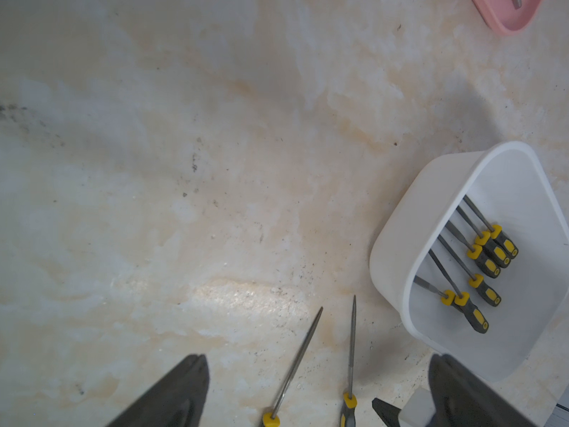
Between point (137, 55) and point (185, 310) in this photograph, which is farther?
point (185, 310)

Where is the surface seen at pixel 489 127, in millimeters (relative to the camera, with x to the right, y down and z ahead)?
(214, -84, 230)

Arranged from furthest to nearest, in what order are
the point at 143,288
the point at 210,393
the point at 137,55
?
the point at 210,393 → the point at 143,288 → the point at 137,55

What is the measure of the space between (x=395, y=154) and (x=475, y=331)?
0.250m

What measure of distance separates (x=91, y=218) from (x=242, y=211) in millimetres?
89

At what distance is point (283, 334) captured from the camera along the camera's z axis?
21.6 centimetres

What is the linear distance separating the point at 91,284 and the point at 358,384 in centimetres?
27.0

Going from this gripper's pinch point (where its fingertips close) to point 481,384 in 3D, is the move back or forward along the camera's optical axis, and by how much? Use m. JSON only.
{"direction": "back", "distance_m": 0.029}

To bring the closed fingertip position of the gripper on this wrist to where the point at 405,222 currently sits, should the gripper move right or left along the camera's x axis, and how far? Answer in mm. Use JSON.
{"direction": "right", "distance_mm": 89}

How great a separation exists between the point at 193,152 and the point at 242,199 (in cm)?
4.2

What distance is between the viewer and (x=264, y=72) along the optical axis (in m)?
0.163

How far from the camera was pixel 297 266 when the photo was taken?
204 mm

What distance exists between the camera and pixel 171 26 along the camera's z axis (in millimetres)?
146

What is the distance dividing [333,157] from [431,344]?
16.4cm

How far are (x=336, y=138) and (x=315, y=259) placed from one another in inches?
3.80

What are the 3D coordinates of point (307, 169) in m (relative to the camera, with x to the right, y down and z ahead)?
(0.019, -0.031, 0.186)

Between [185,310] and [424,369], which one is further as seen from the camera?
[424,369]

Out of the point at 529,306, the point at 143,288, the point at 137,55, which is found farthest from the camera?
the point at 529,306

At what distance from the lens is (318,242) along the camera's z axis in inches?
8.03

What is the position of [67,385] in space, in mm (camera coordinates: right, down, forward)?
(-146, 110, 175)

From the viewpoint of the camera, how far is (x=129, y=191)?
0.522 ft

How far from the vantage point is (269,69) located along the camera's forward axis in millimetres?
164

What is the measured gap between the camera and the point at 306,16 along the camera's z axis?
16.2 cm

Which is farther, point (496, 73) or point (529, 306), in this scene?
point (529, 306)

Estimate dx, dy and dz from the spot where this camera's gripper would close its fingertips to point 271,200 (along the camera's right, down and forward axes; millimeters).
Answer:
(-19, -63, 92)

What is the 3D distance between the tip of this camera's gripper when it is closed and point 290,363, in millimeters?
155

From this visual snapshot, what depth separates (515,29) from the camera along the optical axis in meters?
0.198
